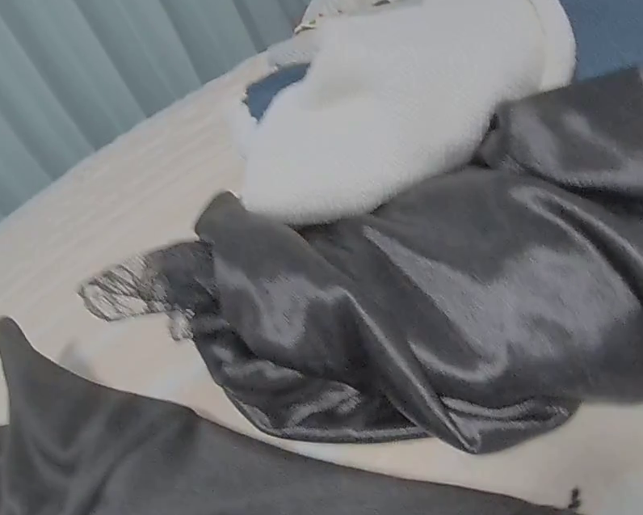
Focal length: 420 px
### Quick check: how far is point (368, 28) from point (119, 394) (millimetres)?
193 mm

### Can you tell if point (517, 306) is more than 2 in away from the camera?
yes

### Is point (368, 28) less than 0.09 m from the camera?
no

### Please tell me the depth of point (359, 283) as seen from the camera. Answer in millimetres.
131 mm

